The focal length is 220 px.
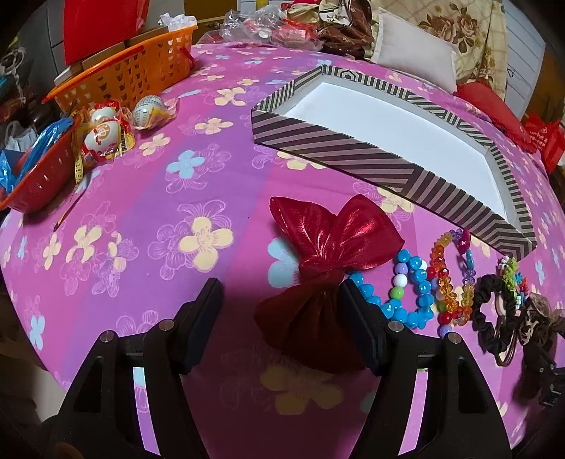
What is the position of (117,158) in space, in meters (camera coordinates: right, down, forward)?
(-0.194, -0.087, 0.197)

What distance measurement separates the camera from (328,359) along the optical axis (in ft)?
0.303

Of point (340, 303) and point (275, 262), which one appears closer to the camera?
point (340, 303)

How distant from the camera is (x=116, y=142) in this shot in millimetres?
191

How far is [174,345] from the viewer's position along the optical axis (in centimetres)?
6.5

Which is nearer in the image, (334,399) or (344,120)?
(334,399)

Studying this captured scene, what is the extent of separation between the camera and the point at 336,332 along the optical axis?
0.306ft

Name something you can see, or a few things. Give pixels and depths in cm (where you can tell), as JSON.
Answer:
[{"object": "red basket", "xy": [39, 184]}, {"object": "empty striped box tray", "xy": [318, 141], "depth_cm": 16.7}, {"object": "blue bead bracelet", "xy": [417, 293]}, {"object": "orange basket", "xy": [134, 71], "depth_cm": 21.4}, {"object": "pink flowered bedspread", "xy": [148, 198], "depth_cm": 16.3}, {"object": "multicolour crystal bracelet", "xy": [448, 282]}]

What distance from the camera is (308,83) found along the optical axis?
255 millimetres

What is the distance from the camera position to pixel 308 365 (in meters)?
0.098

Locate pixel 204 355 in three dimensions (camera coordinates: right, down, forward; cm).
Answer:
(-4.2, 6.9, 10.3)

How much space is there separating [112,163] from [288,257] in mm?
232

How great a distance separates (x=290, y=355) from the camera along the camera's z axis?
101 millimetres

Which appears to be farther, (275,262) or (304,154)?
(304,154)

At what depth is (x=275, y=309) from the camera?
0.098 m

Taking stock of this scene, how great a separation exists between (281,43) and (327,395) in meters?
0.907

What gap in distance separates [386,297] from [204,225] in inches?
5.21

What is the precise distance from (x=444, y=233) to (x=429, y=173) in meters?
0.056
